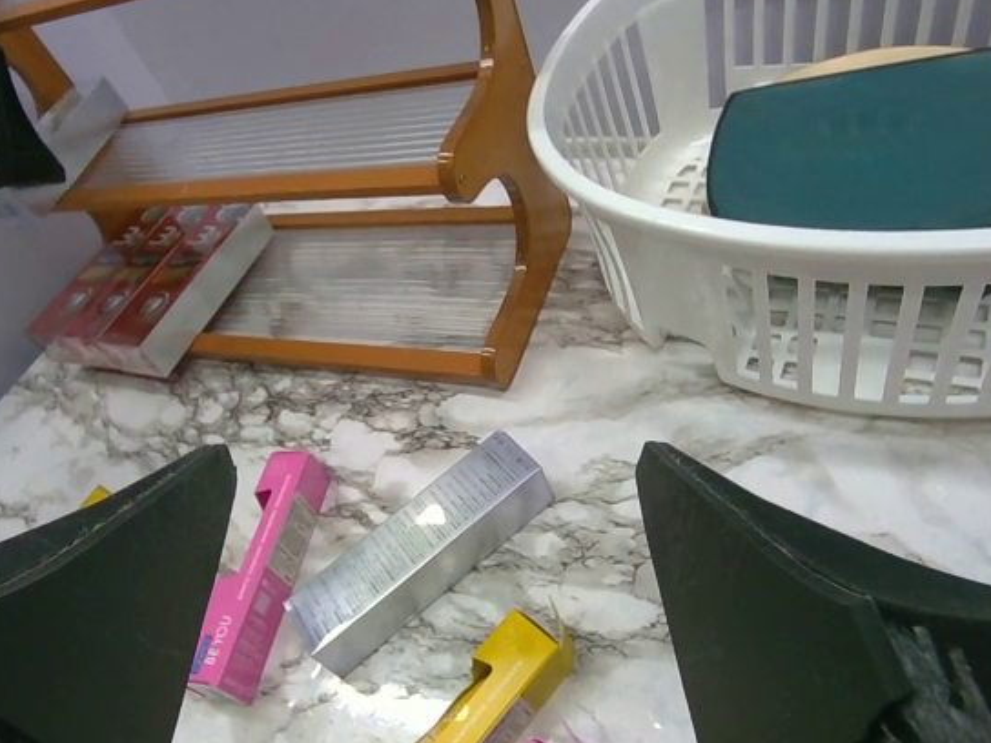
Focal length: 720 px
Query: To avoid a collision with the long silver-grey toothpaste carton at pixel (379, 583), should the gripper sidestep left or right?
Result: right
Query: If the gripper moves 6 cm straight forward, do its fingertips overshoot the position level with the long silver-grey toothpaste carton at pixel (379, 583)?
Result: no
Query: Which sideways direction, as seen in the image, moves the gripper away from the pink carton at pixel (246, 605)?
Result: right
